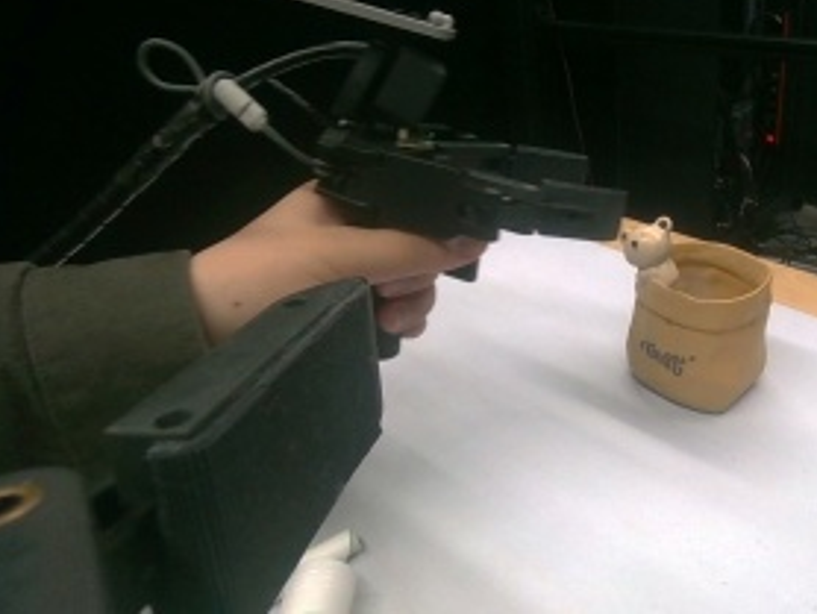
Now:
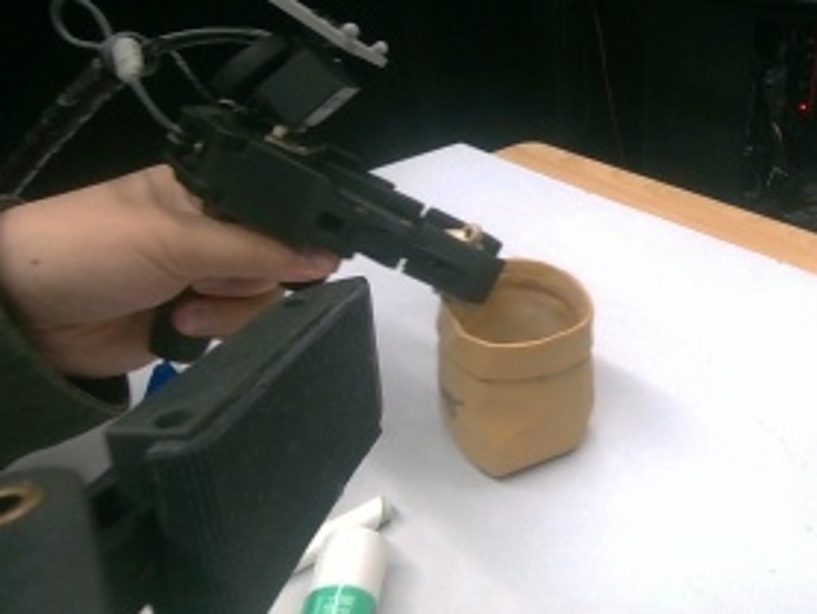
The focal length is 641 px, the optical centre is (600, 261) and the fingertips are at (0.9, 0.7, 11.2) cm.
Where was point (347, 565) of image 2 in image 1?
[312, 594]
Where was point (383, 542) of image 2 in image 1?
[351, 572]
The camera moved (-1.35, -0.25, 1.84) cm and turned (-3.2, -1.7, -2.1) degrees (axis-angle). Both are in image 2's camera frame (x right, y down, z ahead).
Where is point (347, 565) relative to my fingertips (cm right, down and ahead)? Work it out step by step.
Same point in image 1: (312, 594)
Lens distortion: small
With the camera's turn undone = (312, 594) rotated by (3.2, 1.7, 2.1) degrees = (331, 536)
Parallax in y = 536 − 565 = -29 px
Pixels from centre = 536 − 261 = 275 px
Depth = (focal length × move down − pixels from centre × move ahead) / parallax = (641 × (-0.25) − 275 × 1.84) / (-29) = (-160.25 − 506) / (-29) = -666.25 / (-29) = 23.0 cm
Right of the camera ≈ -9.2 cm
Down from the camera ≈ 11.0 cm
From the fingertips = (right, down, depth) − fingertips = (-9.2, 11.0, 23.0) − (0.9, 0.7, 11.2) = (-10.1, 10.3, 11.8) cm
Between the fingers? no
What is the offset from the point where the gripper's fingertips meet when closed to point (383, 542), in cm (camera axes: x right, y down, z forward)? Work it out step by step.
Same point in image 1: (351, 572)
Lens distortion: small
With the camera's turn undone = (351, 572) rotated by (3.2, 1.7, 2.1) degrees = (368, 517)
Parallax in y = 517 − 542 = -25 px
Pixels from centre = 517 − 261 = 256 px
Depth = (focal length × move down − pixels from centre × move ahead) / parallax = (641 × (-0.25) − 256 × 1.84) / (-25) = (-160.25 − 471.04) / (-25) = -631.29 / (-25) = 25.3 cm
Right of the camera = (x − centre x) × depth / focal length = (383 − 600) × 25.3 / 641 = -8.6 cm
Down from the camera = (y − centre y) × depth / focal length = (542 − 261) × 25.3 / 641 = 11.1 cm
From the fingertips = (right, down, depth) − fingertips = (-8.6, 11.1, 25.3) − (0.9, 0.7, 11.2) = (-9.5, 10.4, 14.1) cm
Between the fingers? no
